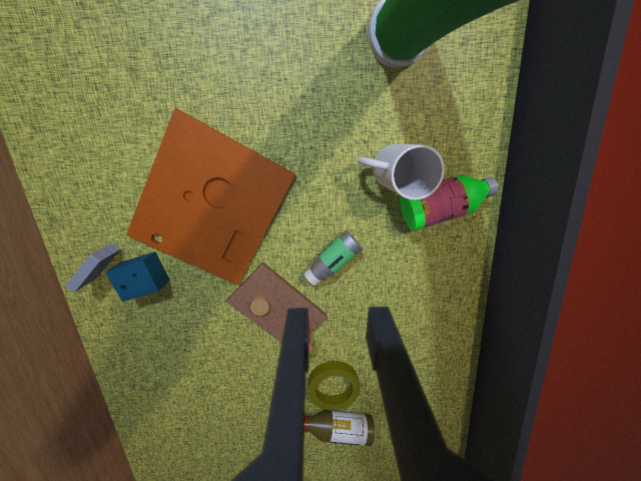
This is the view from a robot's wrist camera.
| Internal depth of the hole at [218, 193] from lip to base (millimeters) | 8 |
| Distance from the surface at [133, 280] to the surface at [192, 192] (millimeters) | 169 |
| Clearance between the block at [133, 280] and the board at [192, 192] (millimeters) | 11 |
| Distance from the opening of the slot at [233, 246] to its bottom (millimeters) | 6 |
